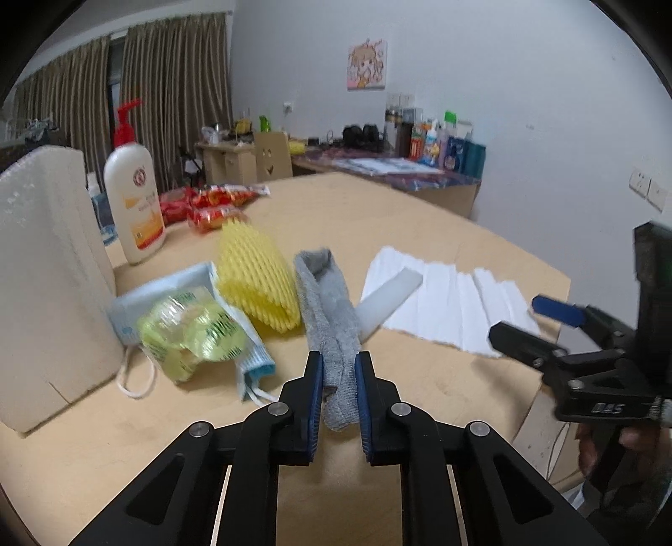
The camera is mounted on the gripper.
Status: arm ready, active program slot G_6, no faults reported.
Question: which is deeper the spot @ column 389, row 294 or pixel column 384, row 169
Answer: pixel column 384, row 169

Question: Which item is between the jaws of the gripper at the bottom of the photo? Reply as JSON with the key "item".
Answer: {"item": "grey cloth"}

Question: distance between the spot @ column 389, row 294 and pixel column 436, row 408 in mm?
Answer: 104 mm

Question: Is pixel column 436, row 408 farther from the camera than pixel column 377, row 93, or is it the other way around?
Answer: pixel column 377, row 93

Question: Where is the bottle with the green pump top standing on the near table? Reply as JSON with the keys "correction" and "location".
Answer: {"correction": "the pump top is red, not green", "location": "on the left side of the table, beside the white block"}

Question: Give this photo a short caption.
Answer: Robot gripper over a cluttered table

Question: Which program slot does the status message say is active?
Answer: G_6

